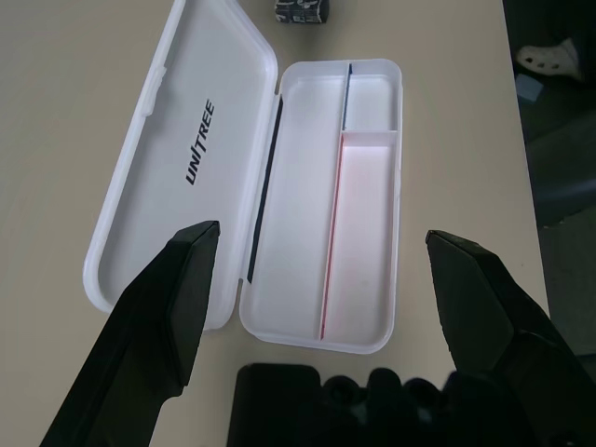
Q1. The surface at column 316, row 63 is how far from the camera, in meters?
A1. around 0.271 meters

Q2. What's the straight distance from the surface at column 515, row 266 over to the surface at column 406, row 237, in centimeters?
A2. around 6.0 centimeters

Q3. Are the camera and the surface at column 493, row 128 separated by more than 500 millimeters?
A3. no

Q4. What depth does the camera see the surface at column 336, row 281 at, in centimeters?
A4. around 21.7 centimeters

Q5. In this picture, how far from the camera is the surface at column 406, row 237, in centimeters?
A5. around 22.0 centimeters

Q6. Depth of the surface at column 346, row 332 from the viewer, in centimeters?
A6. around 20.4 centimeters

